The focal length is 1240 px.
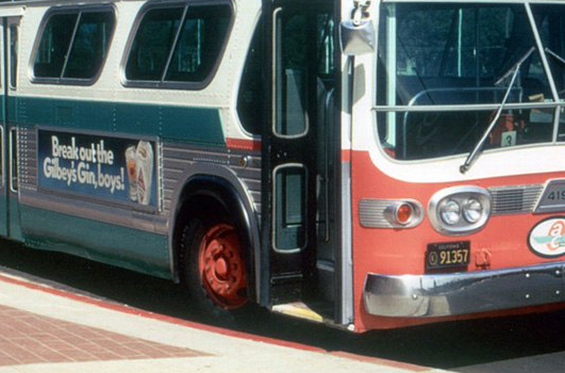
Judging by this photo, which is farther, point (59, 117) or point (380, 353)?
point (59, 117)

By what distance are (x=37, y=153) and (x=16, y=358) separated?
4315 mm

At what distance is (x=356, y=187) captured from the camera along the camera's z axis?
7.82 m

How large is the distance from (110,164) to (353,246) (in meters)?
3.31

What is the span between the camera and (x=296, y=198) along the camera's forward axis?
8.49 metres

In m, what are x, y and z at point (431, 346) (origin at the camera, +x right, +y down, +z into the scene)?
(1.07, 1.15, 8.95)

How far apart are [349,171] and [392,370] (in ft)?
4.15

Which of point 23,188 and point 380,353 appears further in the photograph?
point 23,188

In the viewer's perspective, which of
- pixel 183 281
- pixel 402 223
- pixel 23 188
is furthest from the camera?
pixel 23 188

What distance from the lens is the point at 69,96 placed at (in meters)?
11.1

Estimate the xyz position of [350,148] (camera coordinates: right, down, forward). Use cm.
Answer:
(43, -24, 780)

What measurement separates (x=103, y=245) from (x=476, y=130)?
403cm

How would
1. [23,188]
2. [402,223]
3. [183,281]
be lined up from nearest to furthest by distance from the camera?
[402,223] → [183,281] → [23,188]

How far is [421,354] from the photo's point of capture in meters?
8.73

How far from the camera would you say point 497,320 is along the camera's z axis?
32.4 ft

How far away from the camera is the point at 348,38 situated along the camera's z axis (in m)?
7.49

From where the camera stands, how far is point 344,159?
7828 mm

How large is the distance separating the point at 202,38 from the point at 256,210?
58.8 inches

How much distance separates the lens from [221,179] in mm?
9081

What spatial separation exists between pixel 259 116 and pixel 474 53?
1613 millimetres

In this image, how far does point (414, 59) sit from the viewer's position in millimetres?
7844

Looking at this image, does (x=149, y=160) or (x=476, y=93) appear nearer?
(x=476, y=93)

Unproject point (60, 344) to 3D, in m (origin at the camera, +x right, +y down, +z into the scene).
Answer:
(-1.43, 1.02, 8.07)
